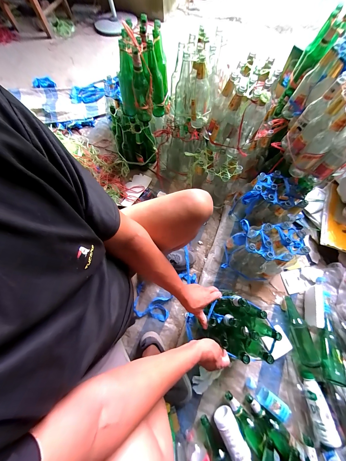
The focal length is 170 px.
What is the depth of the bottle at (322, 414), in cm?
63.1
